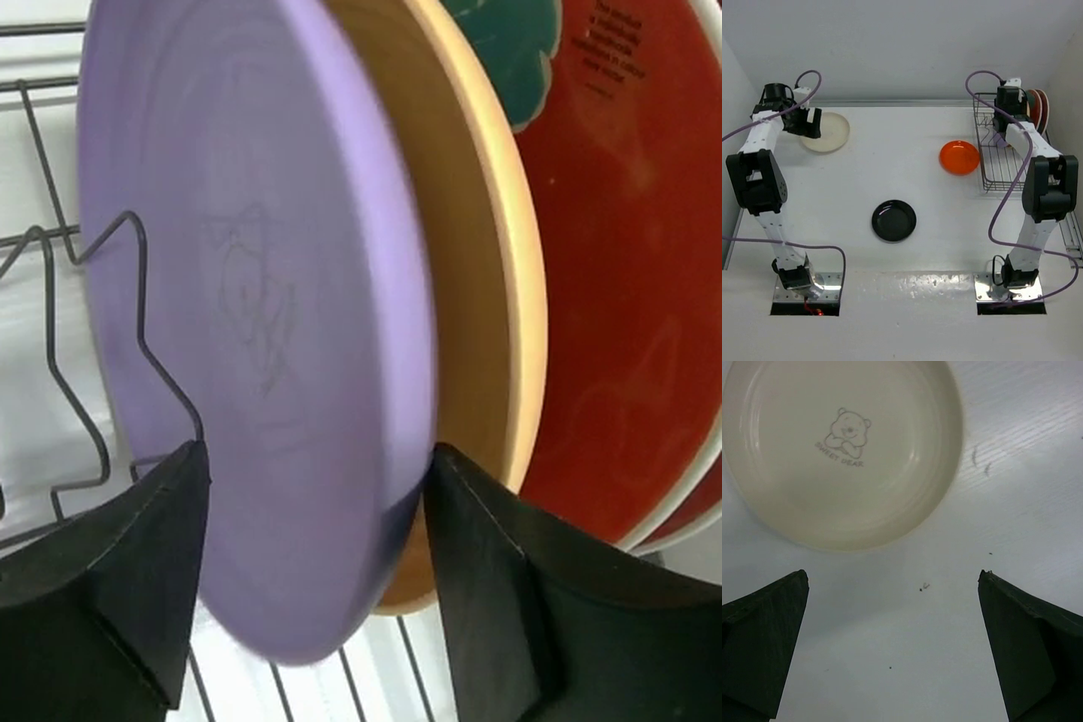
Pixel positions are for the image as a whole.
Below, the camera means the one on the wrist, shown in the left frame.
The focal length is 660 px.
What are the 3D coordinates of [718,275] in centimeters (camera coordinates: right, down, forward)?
(7.1, -1.7, 13.4)

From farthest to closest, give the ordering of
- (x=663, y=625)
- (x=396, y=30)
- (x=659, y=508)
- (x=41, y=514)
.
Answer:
(x=41, y=514) → (x=659, y=508) → (x=396, y=30) → (x=663, y=625)

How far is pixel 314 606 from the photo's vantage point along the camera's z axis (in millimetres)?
160

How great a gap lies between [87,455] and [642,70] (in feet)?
0.769

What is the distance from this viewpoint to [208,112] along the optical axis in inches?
6.51

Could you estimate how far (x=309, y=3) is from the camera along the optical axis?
12.4cm

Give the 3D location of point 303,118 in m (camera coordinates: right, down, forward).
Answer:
(-0.012, -0.049, 0.131)

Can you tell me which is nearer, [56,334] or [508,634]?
[508,634]

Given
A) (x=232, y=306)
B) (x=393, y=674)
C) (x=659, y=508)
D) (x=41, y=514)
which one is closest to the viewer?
(x=659, y=508)

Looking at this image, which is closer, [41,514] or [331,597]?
[331,597]

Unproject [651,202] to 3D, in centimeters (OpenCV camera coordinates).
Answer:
(6.2, -3.4, 14.5)

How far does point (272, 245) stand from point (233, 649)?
198mm

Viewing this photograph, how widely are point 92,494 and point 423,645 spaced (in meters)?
0.172

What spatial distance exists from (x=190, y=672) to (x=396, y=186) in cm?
23.7

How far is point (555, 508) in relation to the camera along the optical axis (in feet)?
0.564

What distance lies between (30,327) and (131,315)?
6.2 cm

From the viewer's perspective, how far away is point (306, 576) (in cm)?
16.3

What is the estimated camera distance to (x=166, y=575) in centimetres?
9.8

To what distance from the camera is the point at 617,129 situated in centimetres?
14.8

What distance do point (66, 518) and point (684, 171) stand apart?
24.2 cm

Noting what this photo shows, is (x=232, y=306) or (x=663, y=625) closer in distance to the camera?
(x=663, y=625)

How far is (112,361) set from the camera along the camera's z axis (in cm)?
25.2

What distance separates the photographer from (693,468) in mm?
143
